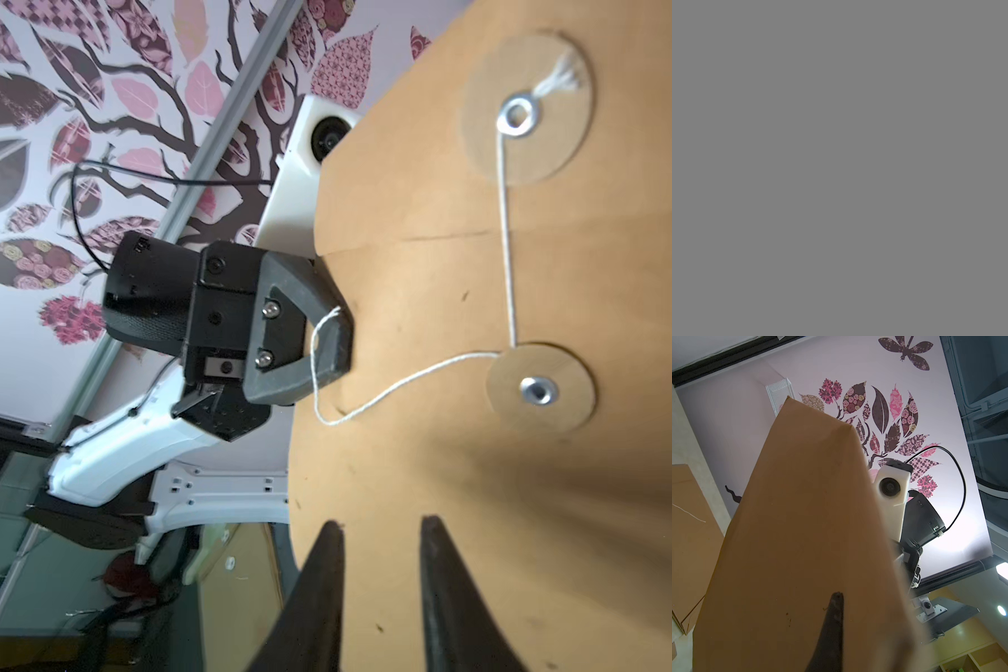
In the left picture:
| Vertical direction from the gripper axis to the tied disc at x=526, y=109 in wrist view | up |
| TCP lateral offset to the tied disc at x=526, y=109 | 0.026 m to the right |
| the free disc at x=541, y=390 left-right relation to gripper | right |
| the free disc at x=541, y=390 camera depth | 0.077 m |
